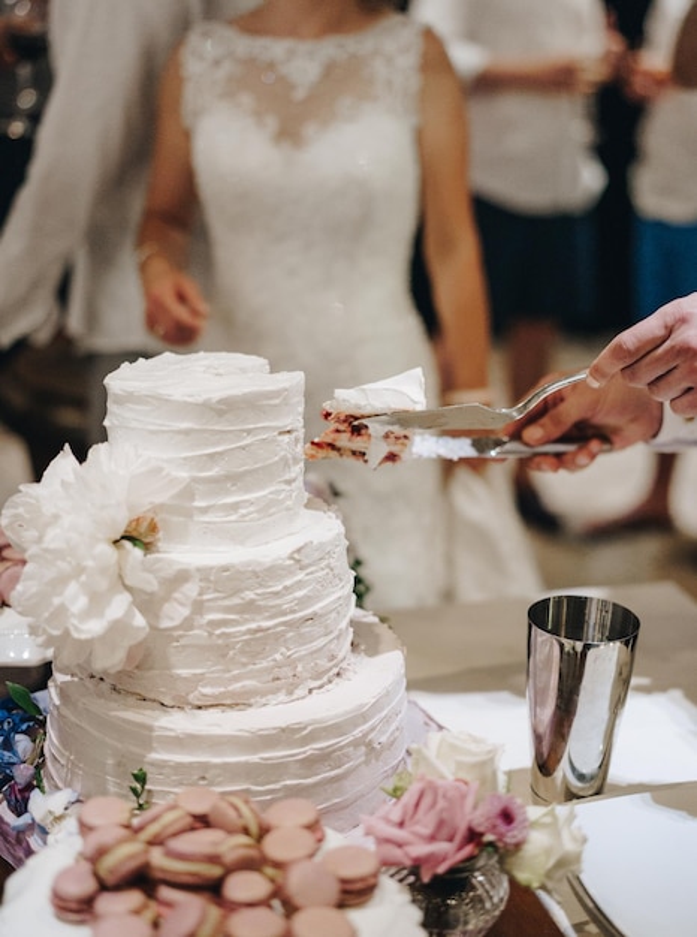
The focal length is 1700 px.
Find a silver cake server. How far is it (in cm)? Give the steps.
Location: (471, 412)
Opposite edges: (361, 421), (585, 376)
Size in the image = √((585 - 361)² + (421 - 376)²) = 228 px
Actual size ≈ 19.1 cm
Distance = focal length · actual size / size in the image = 1700 · 19.1 / 228 = 142.4 cm
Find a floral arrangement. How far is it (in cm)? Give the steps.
Location: (470, 818)
Opposite edges: (389, 792), (581, 852)
Size in the image = √((581 - 389)² + (852 - 792)²) = 201 px
Actual size ≈ 13.4 cm
Distance = focal length · actual size / size in the image = 1700 · 13.4 / 201 = 113.3 cm
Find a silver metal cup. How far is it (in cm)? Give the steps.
Location: (576, 690)
Opposite edges: (564, 800), (585, 596)
Size in the image = √((585 - 564)² + (800 - 596)²) = 205 px
Actual size ≈ 16.1 cm
Distance = focal length · actual size / size in the image = 1700 · 16.1 / 205 = 133.5 cm
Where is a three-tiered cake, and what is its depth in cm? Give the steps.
Location: (244, 614)
Opposite edges: (208, 353), (258, 798)
Size in the image = √((258 - 208)² + (798 - 353)²) = 448 px
Actual size ≈ 33.6 cm
Distance = focal length · actual size / size in the image = 1700 · 33.6 / 448 = 127.5 cm
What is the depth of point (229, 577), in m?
1.248
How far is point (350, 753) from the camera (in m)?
1.288
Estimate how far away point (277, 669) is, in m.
1.280
